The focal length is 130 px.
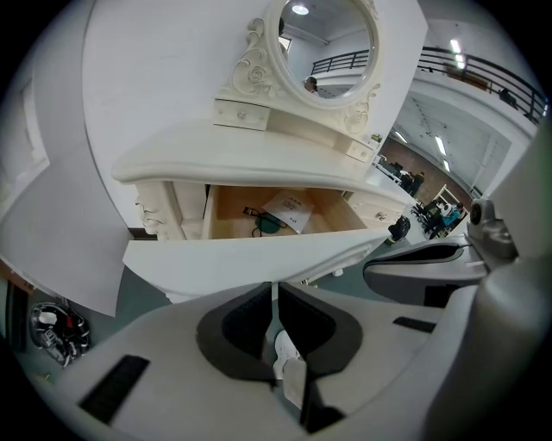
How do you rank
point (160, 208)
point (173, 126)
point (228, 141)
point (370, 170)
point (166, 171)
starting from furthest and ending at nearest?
point (370, 170), point (173, 126), point (228, 141), point (160, 208), point (166, 171)

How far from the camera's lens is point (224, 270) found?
11.1 centimetres

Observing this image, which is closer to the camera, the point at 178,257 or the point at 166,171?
the point at 178,257

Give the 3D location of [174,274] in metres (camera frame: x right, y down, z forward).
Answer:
(-0.097, 0.052, 0.099)

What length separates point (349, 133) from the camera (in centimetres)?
53.3

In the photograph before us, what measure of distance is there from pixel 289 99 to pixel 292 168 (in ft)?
1.40

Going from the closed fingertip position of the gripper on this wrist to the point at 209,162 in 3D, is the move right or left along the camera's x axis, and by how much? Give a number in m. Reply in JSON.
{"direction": "left", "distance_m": 0.094}

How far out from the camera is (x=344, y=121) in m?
0.49

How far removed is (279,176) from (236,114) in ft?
0.98

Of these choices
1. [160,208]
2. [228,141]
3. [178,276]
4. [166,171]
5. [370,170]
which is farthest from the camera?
[370,170]

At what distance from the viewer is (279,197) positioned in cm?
35.1

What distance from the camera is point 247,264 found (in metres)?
0.12

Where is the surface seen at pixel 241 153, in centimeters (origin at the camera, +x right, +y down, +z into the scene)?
(-5.7, -10.5, 18.9)

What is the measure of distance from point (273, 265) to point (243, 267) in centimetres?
2.9

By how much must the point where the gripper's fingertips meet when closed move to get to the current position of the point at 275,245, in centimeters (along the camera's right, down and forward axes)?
(-0.9, -2.7, 2.1)

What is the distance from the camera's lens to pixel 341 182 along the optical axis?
23.9 centimetres

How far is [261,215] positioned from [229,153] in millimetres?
149

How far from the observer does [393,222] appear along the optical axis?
1.594 ft

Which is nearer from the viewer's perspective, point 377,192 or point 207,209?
point 207,209

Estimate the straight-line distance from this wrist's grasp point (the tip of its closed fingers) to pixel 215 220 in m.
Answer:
0.17

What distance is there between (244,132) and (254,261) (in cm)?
34.8

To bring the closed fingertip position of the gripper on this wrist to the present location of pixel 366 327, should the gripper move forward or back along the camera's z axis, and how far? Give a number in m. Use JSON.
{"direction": "back", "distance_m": 0.074}

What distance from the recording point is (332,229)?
12.88 inches

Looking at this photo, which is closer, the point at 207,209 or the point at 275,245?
the point at 275,245

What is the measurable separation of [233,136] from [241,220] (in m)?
0.20

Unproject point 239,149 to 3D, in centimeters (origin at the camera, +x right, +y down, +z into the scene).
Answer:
(-6.4, -12.1, 20.2)

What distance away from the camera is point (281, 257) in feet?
0.42
